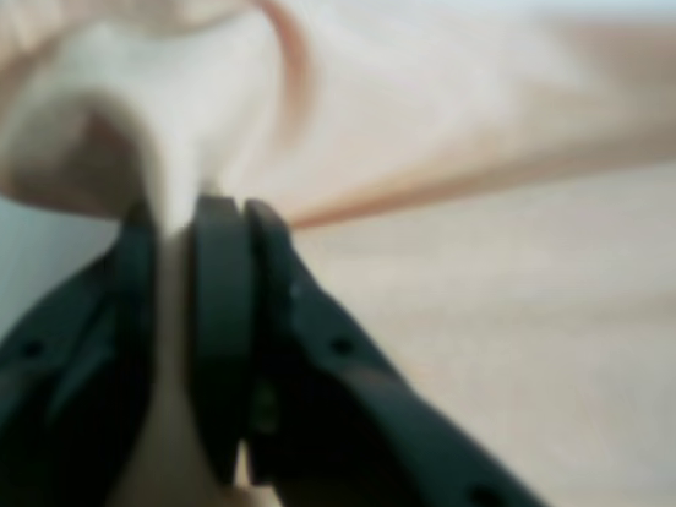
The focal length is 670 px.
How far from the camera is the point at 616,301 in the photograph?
0.176 m

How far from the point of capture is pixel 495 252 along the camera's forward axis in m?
0.174

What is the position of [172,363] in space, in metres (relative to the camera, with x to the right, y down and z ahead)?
(-0.024, 0.016, 0.094)

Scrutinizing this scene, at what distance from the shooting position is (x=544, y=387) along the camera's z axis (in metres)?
0.172

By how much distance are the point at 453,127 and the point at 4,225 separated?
114 millimetres

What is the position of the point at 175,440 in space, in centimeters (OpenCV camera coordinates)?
(-2.4, 2.7, 9.4)

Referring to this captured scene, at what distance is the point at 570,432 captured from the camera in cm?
17.0

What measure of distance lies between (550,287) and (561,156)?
31 mm

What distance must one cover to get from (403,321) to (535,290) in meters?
0.033

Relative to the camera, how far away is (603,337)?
0.175 meters

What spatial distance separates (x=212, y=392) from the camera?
0.092 metres

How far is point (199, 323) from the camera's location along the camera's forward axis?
9.0 cm

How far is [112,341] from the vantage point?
85mm

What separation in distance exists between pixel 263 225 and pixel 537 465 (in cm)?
9.9

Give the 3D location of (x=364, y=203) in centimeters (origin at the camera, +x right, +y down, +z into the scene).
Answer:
(0.5, -1.1, 16.1)

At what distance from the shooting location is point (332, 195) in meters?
0.157
